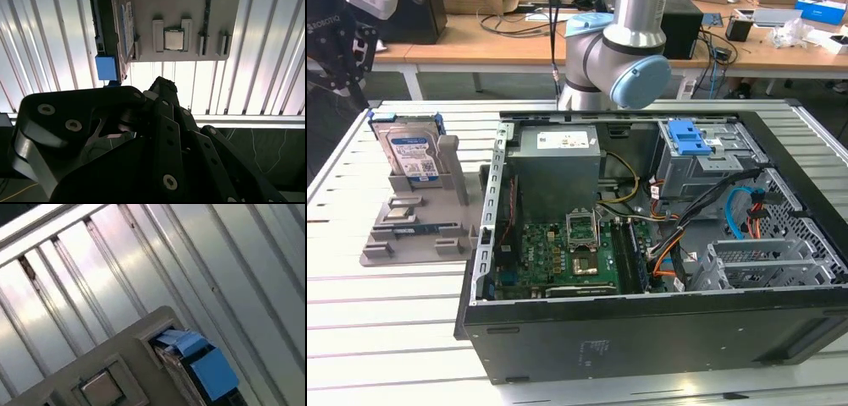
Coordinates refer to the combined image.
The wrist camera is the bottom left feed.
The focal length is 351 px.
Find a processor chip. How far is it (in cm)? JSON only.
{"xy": [98, 391], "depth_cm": 34.9}
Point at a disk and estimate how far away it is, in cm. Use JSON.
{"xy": [210, 372], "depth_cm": 21.0}
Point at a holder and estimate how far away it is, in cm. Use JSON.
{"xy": [146, 344], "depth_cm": 32.3}
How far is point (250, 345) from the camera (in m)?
0.374
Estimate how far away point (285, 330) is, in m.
0.374
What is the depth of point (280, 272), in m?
0.373
